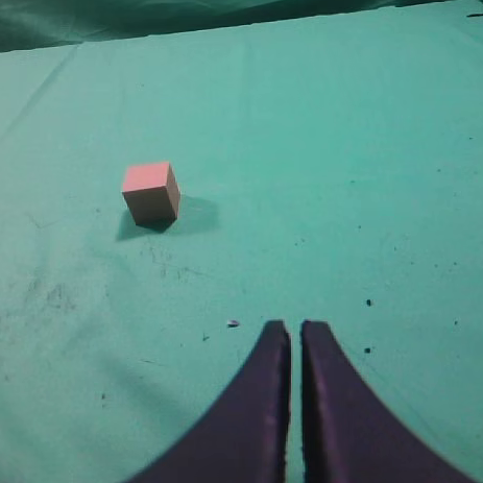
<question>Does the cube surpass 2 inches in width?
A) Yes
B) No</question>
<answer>B) No</answer>
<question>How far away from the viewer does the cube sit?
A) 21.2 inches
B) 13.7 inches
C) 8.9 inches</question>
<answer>B) 13.7 inches</answer>
